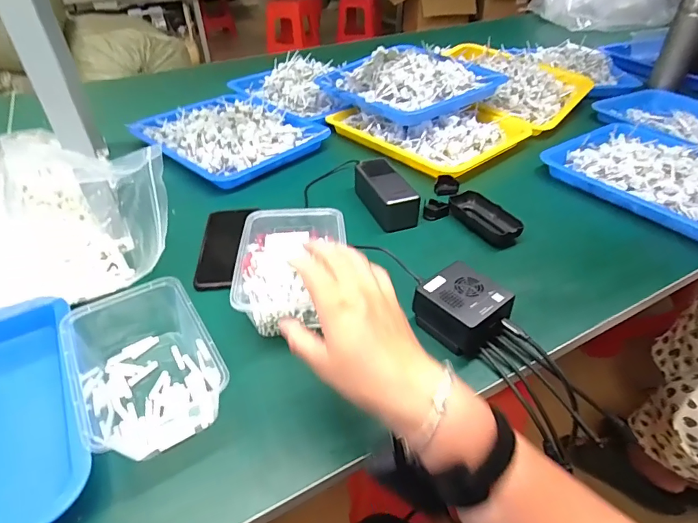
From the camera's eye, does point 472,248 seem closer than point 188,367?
No

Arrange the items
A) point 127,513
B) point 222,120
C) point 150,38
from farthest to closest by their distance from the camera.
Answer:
point 150,38
point 222,120
point 127,513

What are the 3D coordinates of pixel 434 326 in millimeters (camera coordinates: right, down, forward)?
(90, 68, 457)

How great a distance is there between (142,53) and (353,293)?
1960mm

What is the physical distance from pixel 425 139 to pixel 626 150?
0.318 m

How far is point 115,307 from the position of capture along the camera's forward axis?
0.537m

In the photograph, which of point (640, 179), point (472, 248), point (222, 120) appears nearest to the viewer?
point (472, 248)

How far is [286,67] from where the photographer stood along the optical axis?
0.988 metres

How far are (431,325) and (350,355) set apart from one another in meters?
0.187

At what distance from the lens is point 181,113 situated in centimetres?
83.1

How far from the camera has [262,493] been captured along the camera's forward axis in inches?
13.74

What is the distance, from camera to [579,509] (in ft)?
0.950

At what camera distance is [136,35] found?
1872 millimetres

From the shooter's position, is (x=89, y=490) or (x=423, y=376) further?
(x=89, y=490)

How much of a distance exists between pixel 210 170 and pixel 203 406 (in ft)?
1.452

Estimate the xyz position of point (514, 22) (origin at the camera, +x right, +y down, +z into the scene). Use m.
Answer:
(0.614, -0.887, 1.614)

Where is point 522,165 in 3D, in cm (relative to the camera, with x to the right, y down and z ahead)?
(28.6, -15.9, 71.7)

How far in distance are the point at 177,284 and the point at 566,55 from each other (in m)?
1.118

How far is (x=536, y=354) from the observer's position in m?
0.432

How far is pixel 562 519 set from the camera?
0.284 meters

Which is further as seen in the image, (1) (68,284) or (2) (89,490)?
(1) (68,284)

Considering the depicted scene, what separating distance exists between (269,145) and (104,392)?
494 millimetres

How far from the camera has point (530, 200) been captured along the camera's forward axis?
649 mm
